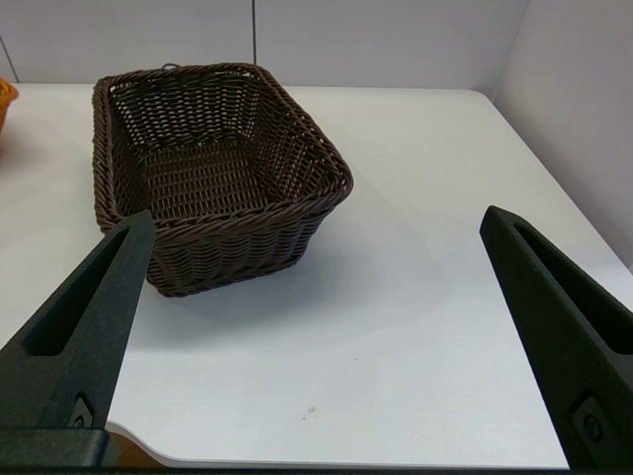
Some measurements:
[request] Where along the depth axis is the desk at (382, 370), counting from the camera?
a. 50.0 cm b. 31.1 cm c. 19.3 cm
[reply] b. 31.1 cm
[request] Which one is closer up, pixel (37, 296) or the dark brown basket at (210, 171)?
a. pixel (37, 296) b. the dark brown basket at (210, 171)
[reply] a. pixel (37, 296)
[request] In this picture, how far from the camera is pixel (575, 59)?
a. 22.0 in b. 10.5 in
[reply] a. 22.0 in
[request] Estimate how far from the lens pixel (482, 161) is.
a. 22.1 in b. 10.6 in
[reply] a. 22.1 in
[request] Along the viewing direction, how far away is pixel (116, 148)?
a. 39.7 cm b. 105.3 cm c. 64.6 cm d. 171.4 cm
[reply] a. 39.7 cm
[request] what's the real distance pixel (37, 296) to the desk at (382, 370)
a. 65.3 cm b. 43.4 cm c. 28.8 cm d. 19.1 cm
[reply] c. 28.8 cm
